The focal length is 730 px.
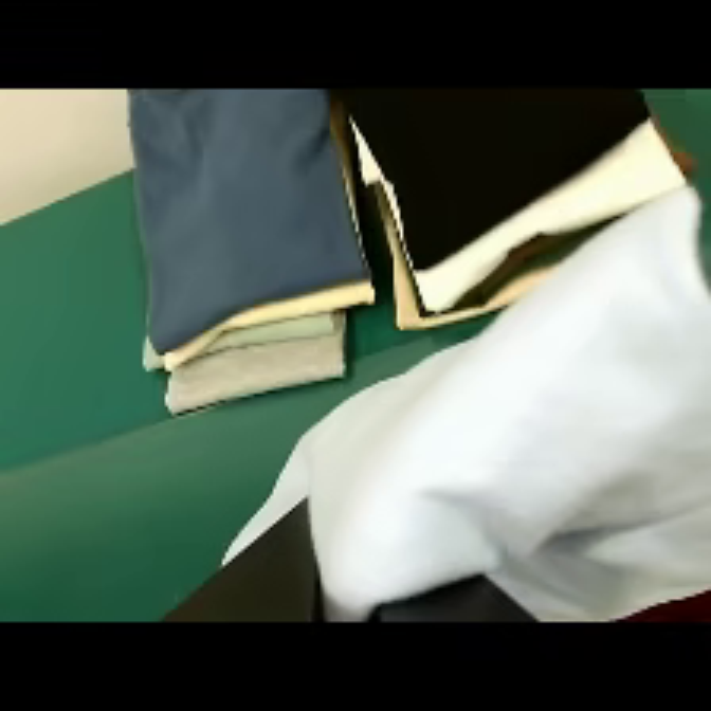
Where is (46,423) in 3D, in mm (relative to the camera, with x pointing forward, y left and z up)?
(656, 237, -26)

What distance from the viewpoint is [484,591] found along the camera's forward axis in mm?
111

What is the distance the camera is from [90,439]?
629mm

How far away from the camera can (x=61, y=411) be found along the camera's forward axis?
0.66m

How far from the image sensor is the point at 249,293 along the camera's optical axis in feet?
1.88

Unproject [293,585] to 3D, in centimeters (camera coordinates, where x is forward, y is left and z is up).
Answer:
(11.8, 0.2, -3.1)

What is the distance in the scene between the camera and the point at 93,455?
0.62 m

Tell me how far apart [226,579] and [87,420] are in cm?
55.4

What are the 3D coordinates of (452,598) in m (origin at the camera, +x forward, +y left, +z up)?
(0.110, -0.022, -0.031)

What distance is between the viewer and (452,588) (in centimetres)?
11.2

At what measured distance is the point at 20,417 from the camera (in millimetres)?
670

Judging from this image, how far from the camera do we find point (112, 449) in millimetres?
615

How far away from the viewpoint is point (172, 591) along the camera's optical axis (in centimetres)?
53.2
